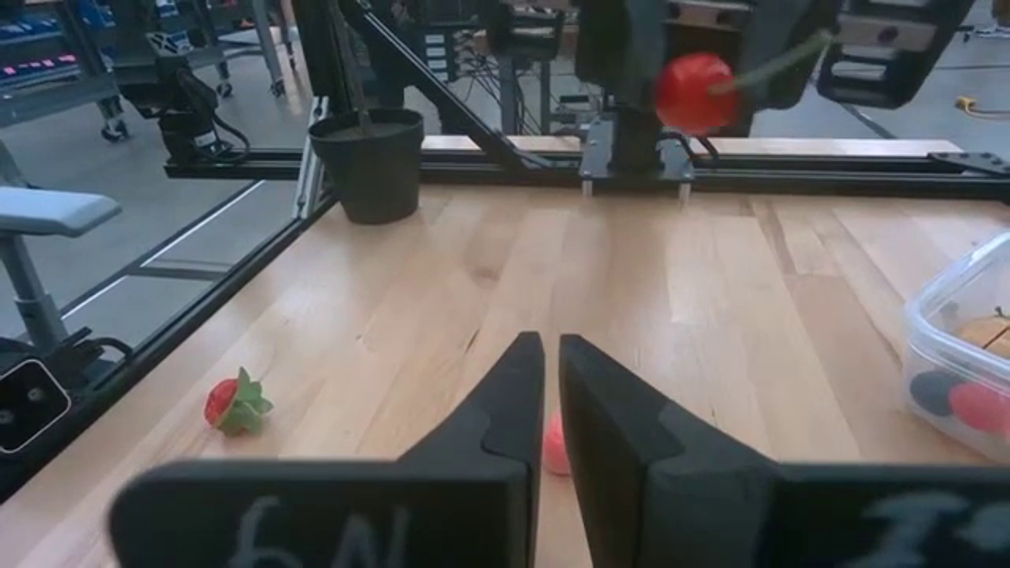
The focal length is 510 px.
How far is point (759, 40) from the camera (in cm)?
17.6
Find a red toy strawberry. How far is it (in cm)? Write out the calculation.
Pixel: (237, 407)
Edges: (215, 385), (260, 427)
Span in pixels = sqrt((260 - 215)^2 + (427 - 385)^2) = 62 px
Actual span ≈ 3.8 cm
Distance = focal length * actual span / span in pixels = 510 * 3.8 / 62 = 31.3 cm
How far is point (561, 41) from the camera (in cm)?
23.2
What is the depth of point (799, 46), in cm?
18.8
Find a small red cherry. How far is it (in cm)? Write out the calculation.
Pixel: (696, 111)
Edges: (682, 56), (707, 132)
Span in pixels = sqrt((707 - 682)^2 + (132 - 56)^2) = 80 px
Actual span ≈ 2.6 cm
Distance = focal length * actual span / span in pixels = 510 * 2.6 / 80 = 16.6 cm
